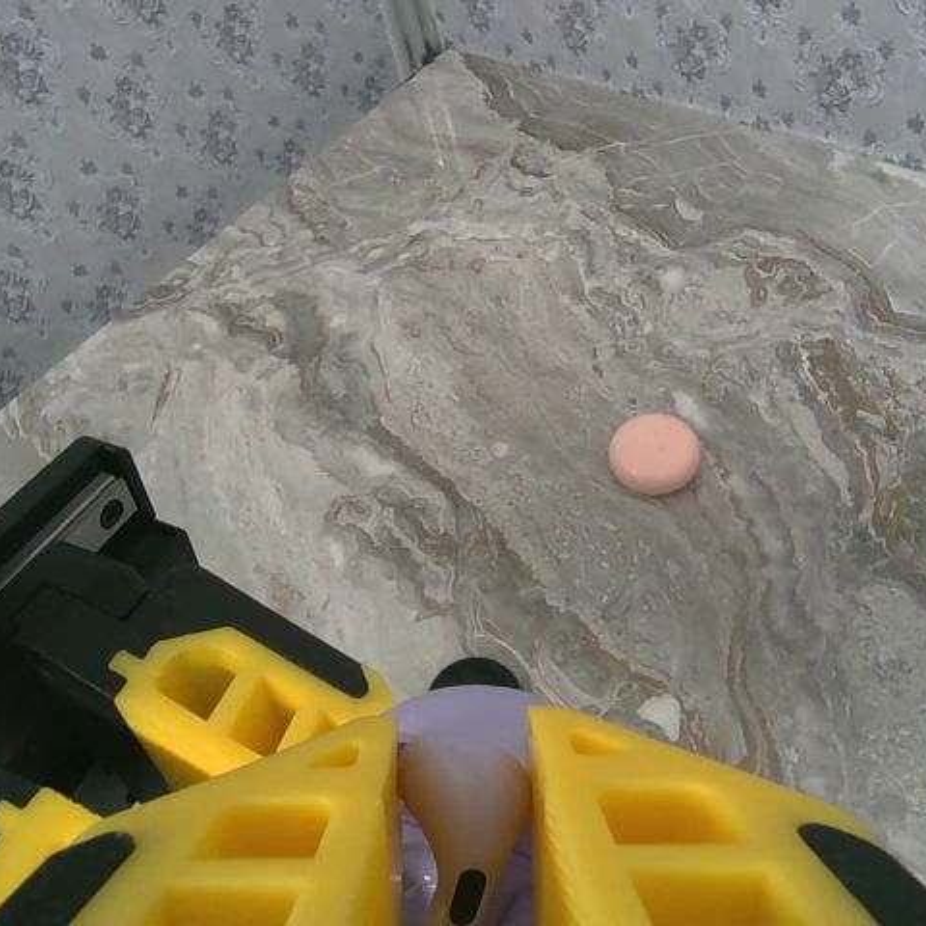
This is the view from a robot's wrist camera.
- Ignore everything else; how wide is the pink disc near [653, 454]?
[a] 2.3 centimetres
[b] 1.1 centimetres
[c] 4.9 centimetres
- c
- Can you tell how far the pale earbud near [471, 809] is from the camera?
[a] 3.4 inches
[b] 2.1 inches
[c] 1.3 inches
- a
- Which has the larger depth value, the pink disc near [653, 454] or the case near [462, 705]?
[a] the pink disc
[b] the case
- a
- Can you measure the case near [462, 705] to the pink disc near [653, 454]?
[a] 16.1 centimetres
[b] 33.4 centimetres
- b
